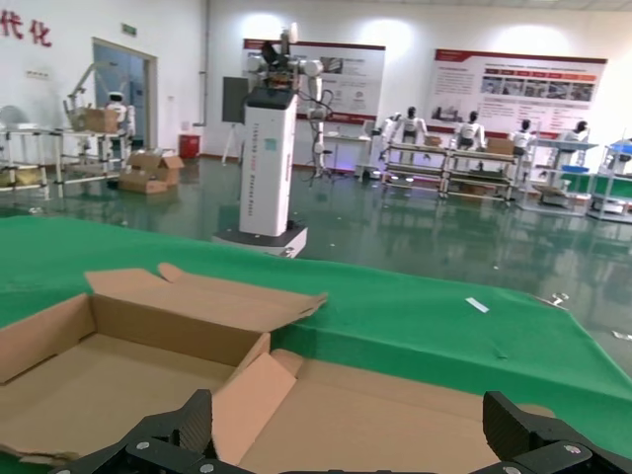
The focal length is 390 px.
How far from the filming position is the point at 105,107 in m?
5.26

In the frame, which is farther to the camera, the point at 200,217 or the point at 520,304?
the point at 200,217

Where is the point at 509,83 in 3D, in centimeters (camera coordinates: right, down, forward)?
(291.7, -238.4, 585.8)

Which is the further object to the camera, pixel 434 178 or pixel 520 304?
pixel 434 178

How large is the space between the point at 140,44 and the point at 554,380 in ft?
22.14

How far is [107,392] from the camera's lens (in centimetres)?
39.6

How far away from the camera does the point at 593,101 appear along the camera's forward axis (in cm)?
565.6

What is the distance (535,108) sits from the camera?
588.5cm

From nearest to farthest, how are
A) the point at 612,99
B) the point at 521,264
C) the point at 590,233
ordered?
the point at 521,264, the point at 590,233, the point at 612,99

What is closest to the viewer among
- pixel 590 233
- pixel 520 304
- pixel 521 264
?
pixel 520 304

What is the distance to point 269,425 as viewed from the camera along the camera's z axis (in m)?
0.36

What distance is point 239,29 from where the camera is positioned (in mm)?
6495

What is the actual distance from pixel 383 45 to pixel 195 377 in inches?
259.72

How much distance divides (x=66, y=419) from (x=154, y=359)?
0.371 ft

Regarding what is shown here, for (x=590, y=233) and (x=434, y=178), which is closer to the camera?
(x=590, y=233)

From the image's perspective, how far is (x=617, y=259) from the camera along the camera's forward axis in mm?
3695

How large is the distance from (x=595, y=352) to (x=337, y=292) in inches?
15.50

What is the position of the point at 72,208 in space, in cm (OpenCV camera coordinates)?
(-245.5, -30.5, 383.3)

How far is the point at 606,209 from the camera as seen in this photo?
5.20 m

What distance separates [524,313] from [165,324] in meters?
0.57

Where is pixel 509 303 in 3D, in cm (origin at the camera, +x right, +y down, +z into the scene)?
(34.0, 11.4, 68.4)

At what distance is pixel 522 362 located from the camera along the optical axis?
508mm

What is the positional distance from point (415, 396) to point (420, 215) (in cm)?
440.6
